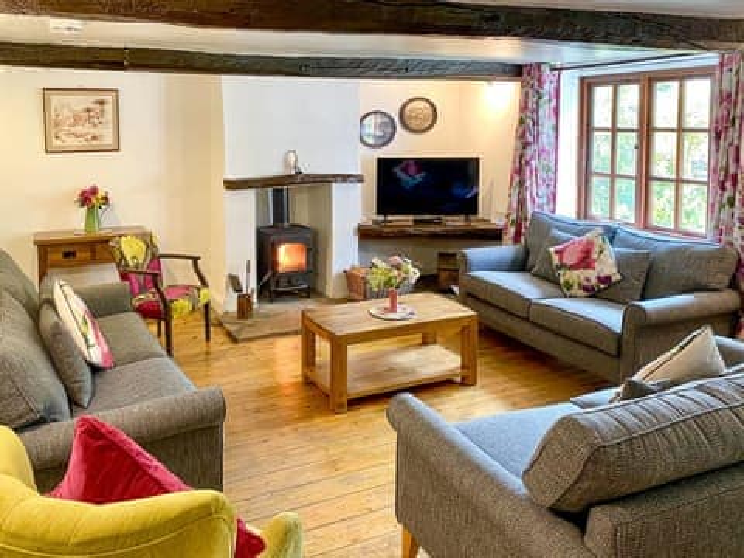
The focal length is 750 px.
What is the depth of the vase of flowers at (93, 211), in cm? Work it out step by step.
Endpoints: (92, 185), (92, 232)
True span: about 37.9 cm
Span in the image = 232 - 185 = 47 px
Distance = focal length * true span / span in the image = 750 * 37.9 / 47 = 604.8 cm
